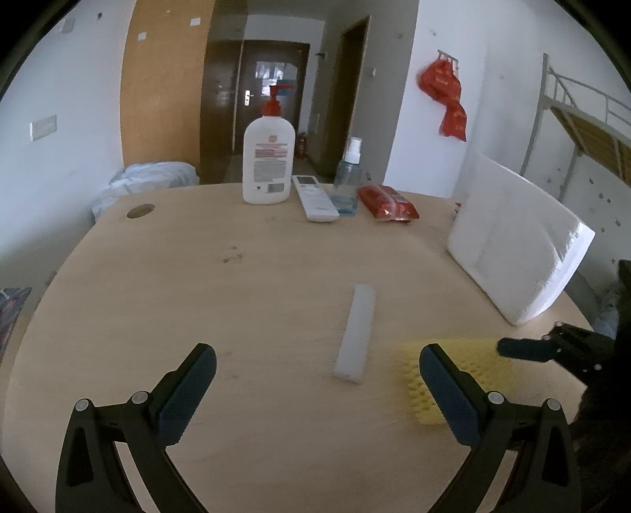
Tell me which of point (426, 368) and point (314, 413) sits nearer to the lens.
Point (426, 368)

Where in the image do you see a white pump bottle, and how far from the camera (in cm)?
(269, 158), 33.4 centimeters

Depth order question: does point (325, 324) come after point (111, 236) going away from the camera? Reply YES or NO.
NO

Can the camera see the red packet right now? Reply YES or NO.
YES

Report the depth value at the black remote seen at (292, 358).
Can't see any black remote

